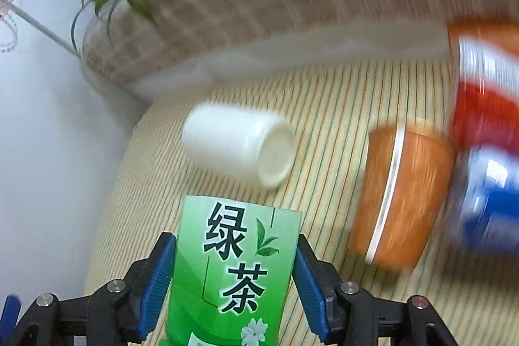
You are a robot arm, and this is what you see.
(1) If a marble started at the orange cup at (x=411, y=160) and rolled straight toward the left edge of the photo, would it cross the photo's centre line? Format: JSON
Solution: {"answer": "yes"}
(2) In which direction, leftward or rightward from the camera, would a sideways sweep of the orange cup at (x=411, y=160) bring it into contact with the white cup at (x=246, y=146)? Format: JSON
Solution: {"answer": "leftward"}
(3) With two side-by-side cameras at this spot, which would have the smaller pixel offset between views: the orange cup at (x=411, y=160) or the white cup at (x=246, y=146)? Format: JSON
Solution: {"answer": "the white cup"}
